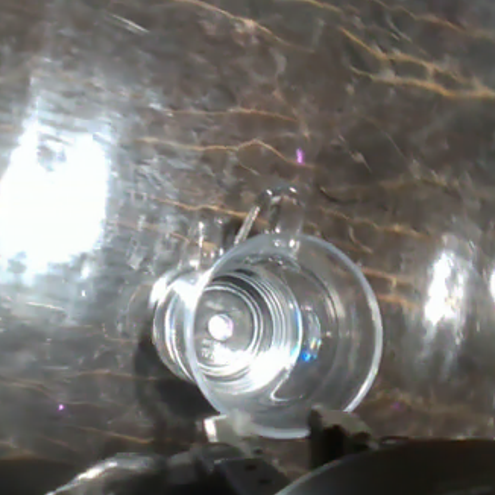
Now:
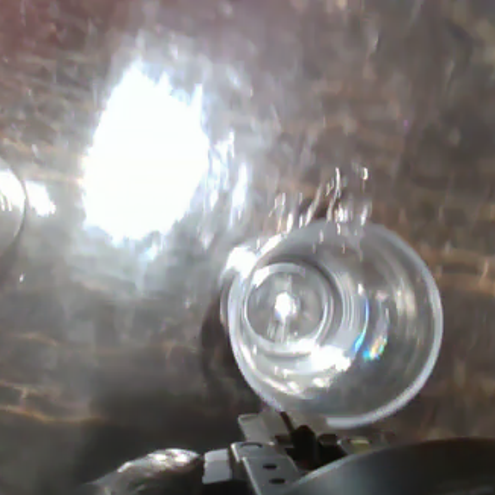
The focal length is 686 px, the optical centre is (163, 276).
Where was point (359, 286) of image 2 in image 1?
[290, 300]
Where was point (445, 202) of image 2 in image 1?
[354, 221]
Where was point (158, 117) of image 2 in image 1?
[81, 140]
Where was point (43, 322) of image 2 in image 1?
out of view
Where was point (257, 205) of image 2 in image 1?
[183, 226]
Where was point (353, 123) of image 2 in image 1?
[268, 144]
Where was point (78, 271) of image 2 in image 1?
[3, 298]
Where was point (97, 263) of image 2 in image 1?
[24, 289]
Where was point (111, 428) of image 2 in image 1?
[44, 462]
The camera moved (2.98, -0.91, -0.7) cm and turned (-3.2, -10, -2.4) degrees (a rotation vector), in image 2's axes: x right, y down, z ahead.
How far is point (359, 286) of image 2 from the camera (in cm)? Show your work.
Match in image 1: (290, 300)
Lens distortion: small
With the camera's turn undone = (290, 300) rotated by (3.2, 10, 2.4) degrees = (419, 270)
Shift in x = 419 − 359 = 60 px
Pixels from centre = 419 − 163 = 256 px
Depth = (focal length × move right − pixels from centre × move ahead) / shift = (686 × 2.98 − 256 × (-0.7)) / 60 = (2044.28 − (-179.2)) / 60 = 2223.48 / 60 = 37.1 cm
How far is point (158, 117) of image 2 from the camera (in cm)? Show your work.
Match in image 1: (81, 140)
Lens distortion: small
With the camera's turn undone = (81, 140) rotated by (3.2, 10, 2.4) degrees = (207, 100)
Shift in x = 207 − 158 = 49 px
Pixels from centre = 207 − 163 = 44 px
Depth = (focal length × move right − pixels from centre × move ahead) / shift = (686 × 2.98 − 44 × (-0.7)) / 49 = (2044.28 − (-30.8)) / 49 = 2075.08 / 49 = 42.3 cm
